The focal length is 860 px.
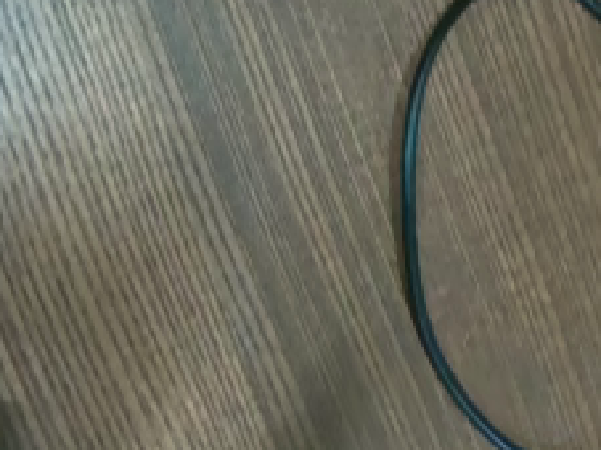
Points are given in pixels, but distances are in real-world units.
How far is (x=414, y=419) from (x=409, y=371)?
0.012 meters

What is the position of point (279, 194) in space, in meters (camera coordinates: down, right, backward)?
(-0.007, -0.005, -0.202)

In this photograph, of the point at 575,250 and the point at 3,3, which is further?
the point at 575,250

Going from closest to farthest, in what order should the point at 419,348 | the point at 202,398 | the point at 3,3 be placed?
1. the point at 3,3
2. the point at 202,398
3. the point at 419,348

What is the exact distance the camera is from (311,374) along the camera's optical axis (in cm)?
20.9

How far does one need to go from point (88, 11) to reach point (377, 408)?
0.382 ft

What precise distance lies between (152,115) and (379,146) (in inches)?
2.23

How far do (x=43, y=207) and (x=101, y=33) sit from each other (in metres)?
0.039

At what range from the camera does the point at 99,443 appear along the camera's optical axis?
7.55 inches

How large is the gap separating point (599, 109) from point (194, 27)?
0.118 metres

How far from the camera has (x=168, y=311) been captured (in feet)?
0.639

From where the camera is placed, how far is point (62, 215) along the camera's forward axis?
0.604ft

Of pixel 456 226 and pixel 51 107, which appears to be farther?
pixel 456 226

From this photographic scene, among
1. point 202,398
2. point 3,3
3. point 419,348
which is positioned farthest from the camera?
point 419,348

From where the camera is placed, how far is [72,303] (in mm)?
187

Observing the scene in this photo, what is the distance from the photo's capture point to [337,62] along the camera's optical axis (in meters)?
0.205

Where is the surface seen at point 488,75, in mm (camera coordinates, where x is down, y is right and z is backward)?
(-39, 49, -221)

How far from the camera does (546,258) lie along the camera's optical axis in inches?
9.18

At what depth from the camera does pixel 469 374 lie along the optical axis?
0.227 metres

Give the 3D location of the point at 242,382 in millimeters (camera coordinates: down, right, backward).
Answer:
(36, -13, -203)

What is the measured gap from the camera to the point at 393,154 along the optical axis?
0.212 meters

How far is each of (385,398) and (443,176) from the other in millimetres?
58

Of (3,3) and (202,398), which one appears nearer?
(3,3)
